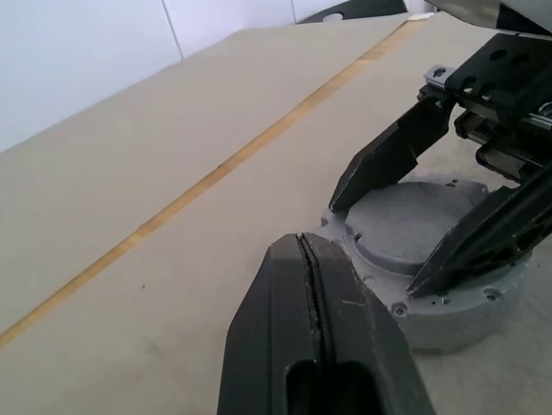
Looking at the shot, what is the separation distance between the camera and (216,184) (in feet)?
1.03

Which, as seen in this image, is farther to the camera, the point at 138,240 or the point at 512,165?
the point at 138,240

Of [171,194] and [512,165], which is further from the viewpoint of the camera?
[171,194]

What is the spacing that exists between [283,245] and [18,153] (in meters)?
0.57

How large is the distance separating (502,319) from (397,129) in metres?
0.10

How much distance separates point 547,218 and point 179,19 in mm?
750

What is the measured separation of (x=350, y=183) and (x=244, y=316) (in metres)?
0.14

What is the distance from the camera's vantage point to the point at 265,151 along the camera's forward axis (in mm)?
340

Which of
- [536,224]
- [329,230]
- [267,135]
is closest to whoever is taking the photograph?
[536,224]

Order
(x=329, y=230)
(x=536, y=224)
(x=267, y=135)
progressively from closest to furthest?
1. (x=536, y=224)
2. (x=329, y=230)
3. (x=267, y=135)

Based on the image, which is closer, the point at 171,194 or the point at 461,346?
the point at 461,346

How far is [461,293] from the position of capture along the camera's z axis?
14.5cm

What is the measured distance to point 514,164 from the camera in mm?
163

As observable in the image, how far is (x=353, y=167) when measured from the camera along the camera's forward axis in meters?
0.19

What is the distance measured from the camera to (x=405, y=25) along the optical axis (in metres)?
0.57

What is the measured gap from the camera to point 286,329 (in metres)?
0.06

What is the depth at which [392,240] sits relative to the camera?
0.17 meters

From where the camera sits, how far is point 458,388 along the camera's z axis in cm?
14.8

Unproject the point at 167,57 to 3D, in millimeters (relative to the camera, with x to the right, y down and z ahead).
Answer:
(-212, -291, 724)

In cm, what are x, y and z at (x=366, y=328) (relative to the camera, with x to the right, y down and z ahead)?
(1.5, 2.0, 6.1)

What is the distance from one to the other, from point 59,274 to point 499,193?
0.27 m

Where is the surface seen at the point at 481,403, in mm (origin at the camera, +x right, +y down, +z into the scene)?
(79, 75, 143)
